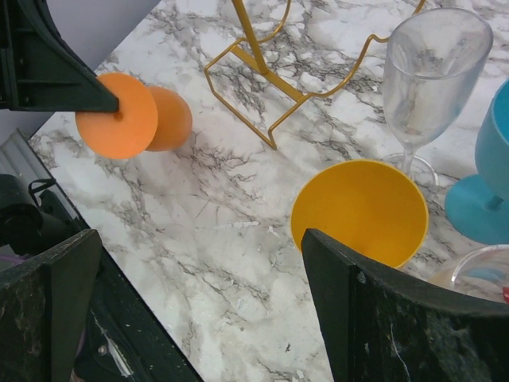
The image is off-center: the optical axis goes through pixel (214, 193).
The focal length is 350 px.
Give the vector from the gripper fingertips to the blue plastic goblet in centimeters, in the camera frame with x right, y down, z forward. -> (20.3, -2.8, 8.4)
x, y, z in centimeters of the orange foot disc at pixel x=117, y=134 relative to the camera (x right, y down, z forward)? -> (-8.5, -5.1, 30.4)
